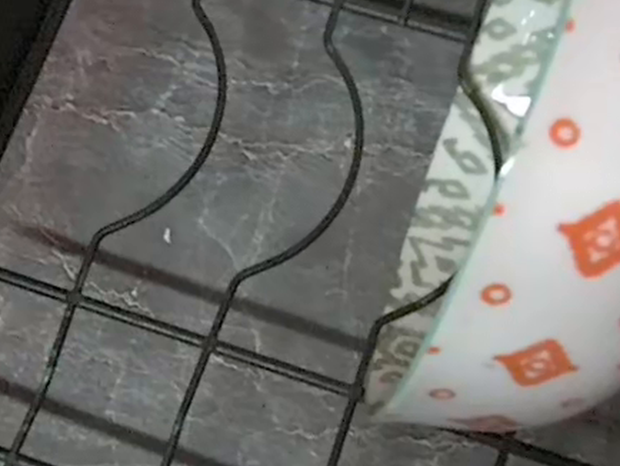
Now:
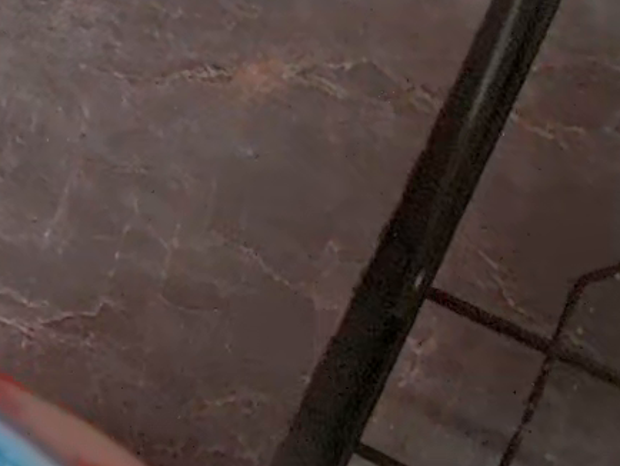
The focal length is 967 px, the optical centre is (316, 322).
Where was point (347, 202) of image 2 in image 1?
out of view
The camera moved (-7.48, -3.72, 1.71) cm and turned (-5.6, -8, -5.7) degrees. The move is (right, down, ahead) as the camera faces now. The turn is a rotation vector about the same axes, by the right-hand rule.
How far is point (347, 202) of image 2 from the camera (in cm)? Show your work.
Match in image 1: out of view, so can't triangulate
Depth: about 25.6 cm
